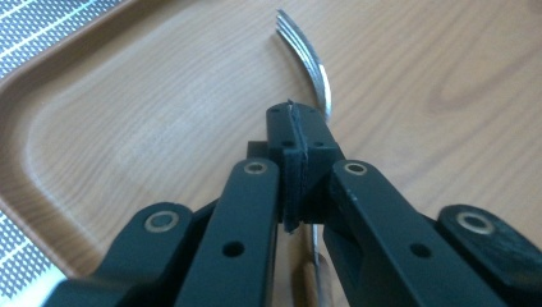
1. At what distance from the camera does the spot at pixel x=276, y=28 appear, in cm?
12.7 cm
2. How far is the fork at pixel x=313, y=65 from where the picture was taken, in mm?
128 mm
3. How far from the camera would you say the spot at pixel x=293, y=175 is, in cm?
8.2 cm
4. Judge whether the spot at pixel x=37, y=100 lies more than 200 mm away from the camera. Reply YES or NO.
NO
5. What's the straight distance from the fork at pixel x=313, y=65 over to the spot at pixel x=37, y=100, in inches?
4.4 in
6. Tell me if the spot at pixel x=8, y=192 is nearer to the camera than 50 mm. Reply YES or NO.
NO
